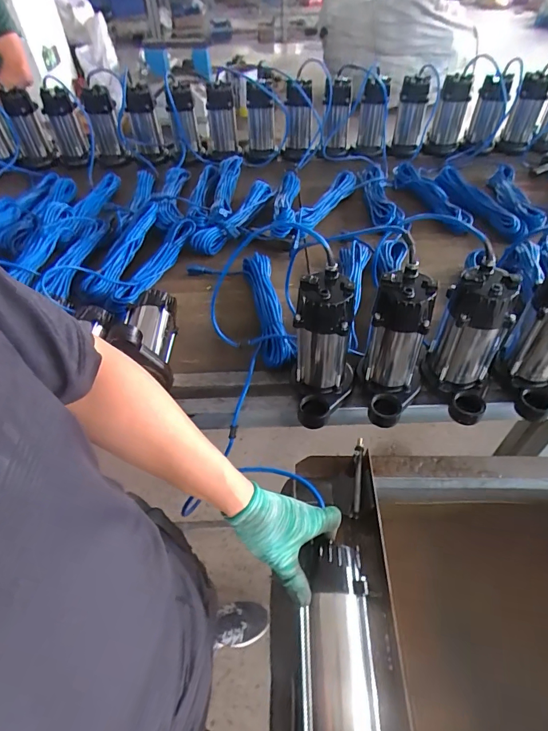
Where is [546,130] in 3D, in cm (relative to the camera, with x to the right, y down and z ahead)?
(95.3, -82.3, 144.4)

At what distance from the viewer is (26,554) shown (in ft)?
0.743

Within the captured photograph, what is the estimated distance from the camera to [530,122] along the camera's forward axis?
4.728 ft

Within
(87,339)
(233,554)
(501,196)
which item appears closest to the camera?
(87,339)

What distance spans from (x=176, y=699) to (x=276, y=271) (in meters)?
0.915

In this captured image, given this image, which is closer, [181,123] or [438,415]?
[438,415]

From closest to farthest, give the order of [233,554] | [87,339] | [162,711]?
[162,711], [87,339], [233,554]

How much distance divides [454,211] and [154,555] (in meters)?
1.228

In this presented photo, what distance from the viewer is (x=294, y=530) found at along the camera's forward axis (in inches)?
19.22

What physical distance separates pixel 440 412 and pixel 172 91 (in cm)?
137.7

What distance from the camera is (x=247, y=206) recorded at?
4.009 ft

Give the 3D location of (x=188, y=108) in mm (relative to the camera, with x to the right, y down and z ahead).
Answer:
(-291, -878, 1413)

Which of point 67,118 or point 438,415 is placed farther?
point 67,118

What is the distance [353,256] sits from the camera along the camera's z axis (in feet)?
3.457

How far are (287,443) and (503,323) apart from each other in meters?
1.151

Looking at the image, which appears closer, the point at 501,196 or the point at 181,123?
the point at 501,196

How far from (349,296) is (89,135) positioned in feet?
4.691

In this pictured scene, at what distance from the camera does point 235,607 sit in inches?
48.84

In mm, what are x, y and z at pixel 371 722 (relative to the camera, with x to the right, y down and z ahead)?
(97, 355, 415)

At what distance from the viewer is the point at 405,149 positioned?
1579mm

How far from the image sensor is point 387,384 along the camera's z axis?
78.2 centimetres

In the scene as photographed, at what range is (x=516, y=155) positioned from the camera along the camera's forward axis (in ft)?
4.849

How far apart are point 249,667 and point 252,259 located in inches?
44.47
